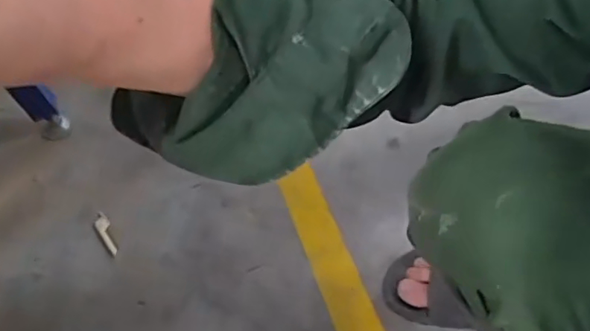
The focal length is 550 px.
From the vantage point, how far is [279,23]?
0.25m

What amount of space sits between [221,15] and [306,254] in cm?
55.7

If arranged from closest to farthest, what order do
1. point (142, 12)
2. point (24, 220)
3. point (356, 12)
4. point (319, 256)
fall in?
point (142, 12), point (356, 12), point (319, 256), point (24, 220)

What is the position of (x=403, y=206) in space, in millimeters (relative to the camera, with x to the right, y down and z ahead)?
(153, 58, 772)

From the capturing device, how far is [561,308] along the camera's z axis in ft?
1.00

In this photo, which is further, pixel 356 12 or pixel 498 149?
pixel 498 149

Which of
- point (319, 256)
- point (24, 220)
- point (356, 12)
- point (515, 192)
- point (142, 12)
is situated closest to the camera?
point (142, 12)

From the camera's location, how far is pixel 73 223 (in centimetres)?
83.0

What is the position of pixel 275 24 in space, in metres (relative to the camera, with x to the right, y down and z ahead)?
(-0.009, -0.066, 0.253)

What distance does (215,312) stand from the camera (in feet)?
2.39

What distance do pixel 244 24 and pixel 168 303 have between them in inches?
22.85

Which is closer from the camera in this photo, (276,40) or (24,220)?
(276,40)

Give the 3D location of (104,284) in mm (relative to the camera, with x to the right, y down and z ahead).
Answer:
(-270, 169, 778)

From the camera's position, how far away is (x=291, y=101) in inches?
10.33

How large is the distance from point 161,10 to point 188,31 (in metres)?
0.01

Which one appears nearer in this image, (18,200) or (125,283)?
(125,283)

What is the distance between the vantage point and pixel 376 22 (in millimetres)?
251

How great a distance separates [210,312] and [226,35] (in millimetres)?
558

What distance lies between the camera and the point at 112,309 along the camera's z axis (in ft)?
2.49

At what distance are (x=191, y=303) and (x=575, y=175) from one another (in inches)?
22.16

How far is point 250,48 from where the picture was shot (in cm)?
24.9

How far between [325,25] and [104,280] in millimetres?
640

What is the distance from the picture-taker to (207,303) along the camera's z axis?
73.5 cm
